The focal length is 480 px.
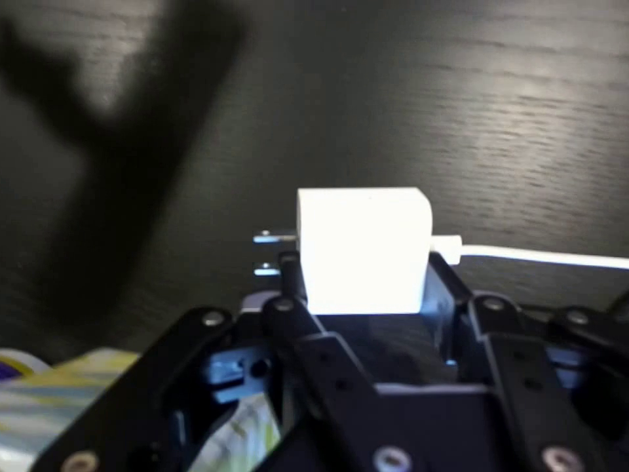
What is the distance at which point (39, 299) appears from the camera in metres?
0.283

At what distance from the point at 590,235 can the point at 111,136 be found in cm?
26.4

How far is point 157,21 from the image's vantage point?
278 mm

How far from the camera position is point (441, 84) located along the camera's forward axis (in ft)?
0.844

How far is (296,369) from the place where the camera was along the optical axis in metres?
0.095

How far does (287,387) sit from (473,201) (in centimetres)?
18.1

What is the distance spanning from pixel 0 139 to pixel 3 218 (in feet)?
0.164

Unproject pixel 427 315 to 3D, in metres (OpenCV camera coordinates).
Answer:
(0.038, 0.027, 0.165)

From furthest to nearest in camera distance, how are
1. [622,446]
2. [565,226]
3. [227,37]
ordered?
[227,37], [565,226], [622,446]

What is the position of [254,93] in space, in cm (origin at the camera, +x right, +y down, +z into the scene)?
(-3.4, -8.0, 26.9)

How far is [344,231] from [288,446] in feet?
0.262

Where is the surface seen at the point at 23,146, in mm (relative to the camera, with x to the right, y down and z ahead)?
(-181, -56, 285)

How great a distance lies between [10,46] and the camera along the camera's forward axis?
0.289 meters

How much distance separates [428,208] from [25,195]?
251 mm

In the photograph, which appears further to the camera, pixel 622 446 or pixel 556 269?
pixel 556 269

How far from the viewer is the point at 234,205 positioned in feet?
0.881

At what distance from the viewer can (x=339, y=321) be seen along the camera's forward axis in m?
0.261

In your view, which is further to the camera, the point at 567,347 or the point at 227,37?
the point at 227,37

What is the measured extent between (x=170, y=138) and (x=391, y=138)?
126mm

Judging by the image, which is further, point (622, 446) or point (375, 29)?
point (375, 29)

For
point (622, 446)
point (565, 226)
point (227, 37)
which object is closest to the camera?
point (622, 446)

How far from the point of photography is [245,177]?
0.879 feet

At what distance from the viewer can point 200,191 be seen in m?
0.271
